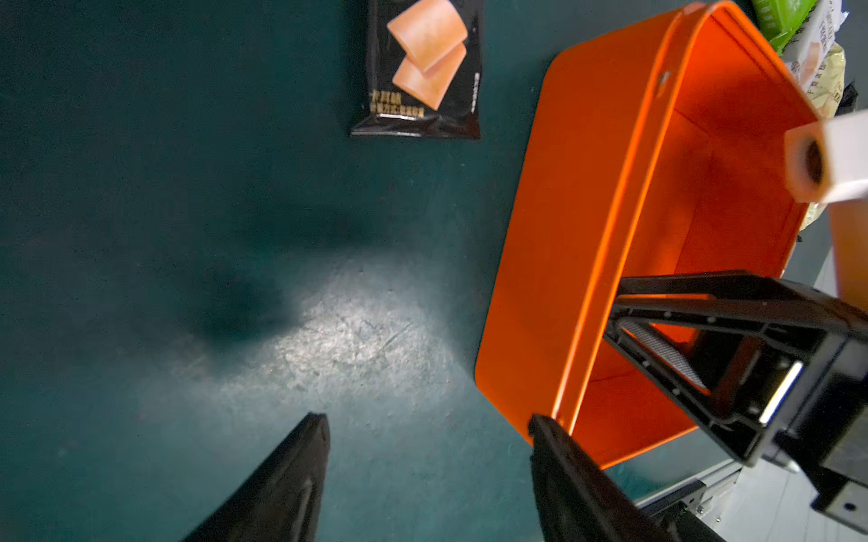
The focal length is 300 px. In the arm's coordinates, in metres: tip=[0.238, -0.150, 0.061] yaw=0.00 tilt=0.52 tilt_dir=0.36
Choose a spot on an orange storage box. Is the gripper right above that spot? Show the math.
Orange storage box: at (598, 222)
Where the gripper would land: (378, 352)
Offset right in the image: about 0.075 m
Offset up in the image: about 0.057 m
Image right, in the arm's axes = (cos(yaw), sin(yaw)) = (cos(0.00), sin(0.00)) = (1.000, 0.000)
Image up, in the arm's axes = (-sin(yaw), cos(yaw)) = (0.000, 1.000)
Move = offset right * image right + offset up * image up = 0.075 * (1.000, 0.000) + 0.057 * (0.000, 1.000) = (0.075, 0.057) m
Goal = tip + move = (0.238, -0.150) + (0.075, 0.057) = (0.313, -0.093) m
Distance to move = sqrt(0.075^2 + 0.057^2) = 0.094 m
Lined up (within 0.02 m)? 0.094 >= 0.02, so no
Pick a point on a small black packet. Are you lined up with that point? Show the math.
Small black packet: at (423, 35)
Where the gripper would land: (378, 352)
Offset right in the image: about 0.017 m
Offset up in the image: about 0.116 m
Image right, in the arm's axes = (cos(yaw), sin(yaw)) = (cos(0.00), sin(0.00)) = (1.000, 0.000)
Image up, in the arm's axes = (-sin(yaw), cos(yaw)) = (0.000, 1.000)
Move = offset right * image right + offset up * image up = 0.017 * (1.000, 0.000) + 0.116 * (0.000, 1.000) = (0.017, 0.116) m
Goal = tip + move = (0.238, -0.150) + (0.017, 0.116) = (0.255, -0.034) m
Distance to move = sqrt(0.017^2 + 0.116^2) = 0.117 m
Lined up (within 0.02 m)? 0.117 >= 0.02, so no
